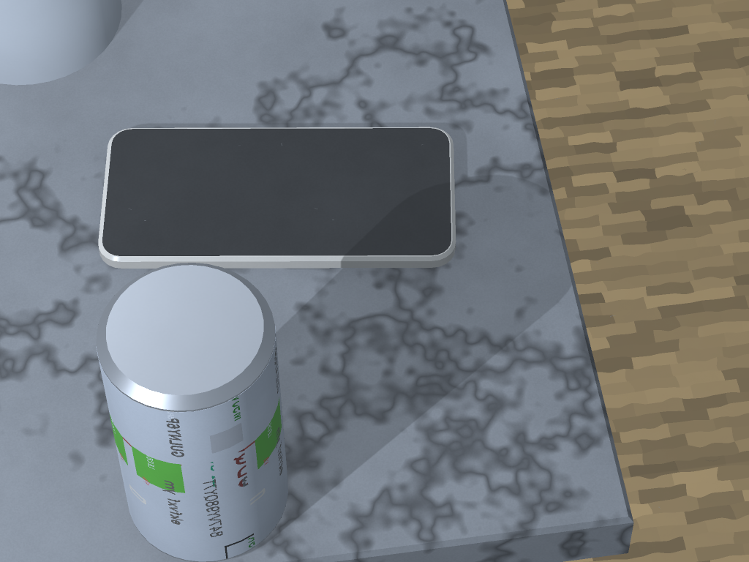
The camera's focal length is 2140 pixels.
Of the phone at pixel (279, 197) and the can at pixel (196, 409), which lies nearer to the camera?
The can
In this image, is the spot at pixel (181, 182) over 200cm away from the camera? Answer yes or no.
No
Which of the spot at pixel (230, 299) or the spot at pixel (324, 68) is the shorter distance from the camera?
The spot at pixel (230, 299)
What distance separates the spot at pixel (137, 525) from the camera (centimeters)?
86.7cm
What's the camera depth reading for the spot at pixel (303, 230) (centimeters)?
95.5cm
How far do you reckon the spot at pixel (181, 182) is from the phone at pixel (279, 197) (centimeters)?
4.6cm
